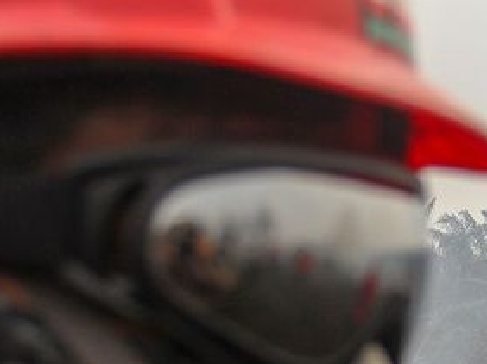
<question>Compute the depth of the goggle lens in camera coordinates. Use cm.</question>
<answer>The goggle lens sits about 54.4 cm away.</answer>
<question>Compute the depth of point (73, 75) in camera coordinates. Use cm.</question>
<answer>Point (73, 75) sits about 53.6 cm away.</answer>
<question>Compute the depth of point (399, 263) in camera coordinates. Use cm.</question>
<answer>Point (399, 263) sits about 58.3 cm away.</answer>
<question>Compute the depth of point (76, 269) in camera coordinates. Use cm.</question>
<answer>Point (76, 269) sits about 52.6 cm away.</answer>
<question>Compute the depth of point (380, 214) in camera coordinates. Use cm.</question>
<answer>Point (380, 214) sits about 57.4 cm away.</answer>
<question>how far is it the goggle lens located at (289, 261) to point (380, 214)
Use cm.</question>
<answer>I'd say 4.4 cm.</answer>
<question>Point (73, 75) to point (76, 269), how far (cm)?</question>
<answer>Best guess: 6.1 cm.</answer>
